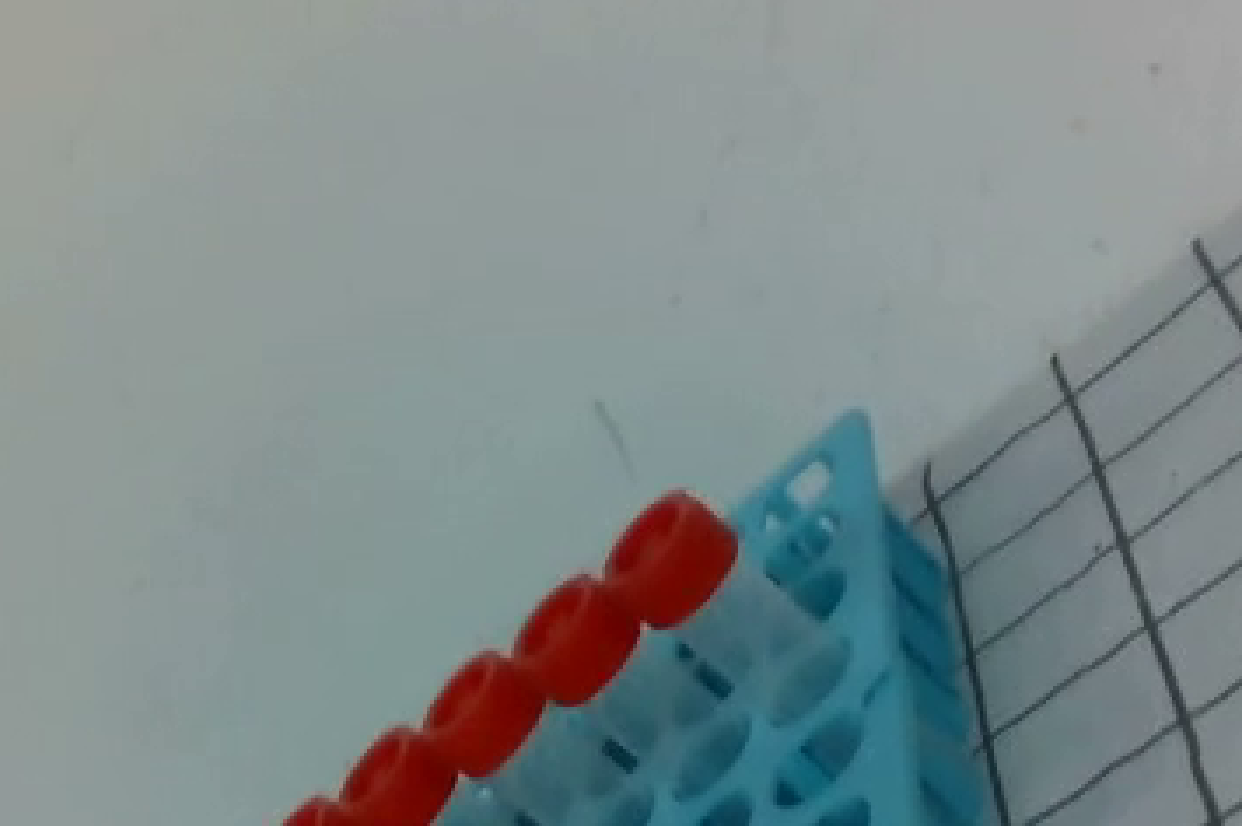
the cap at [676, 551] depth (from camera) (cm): 46
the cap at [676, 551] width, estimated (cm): 3
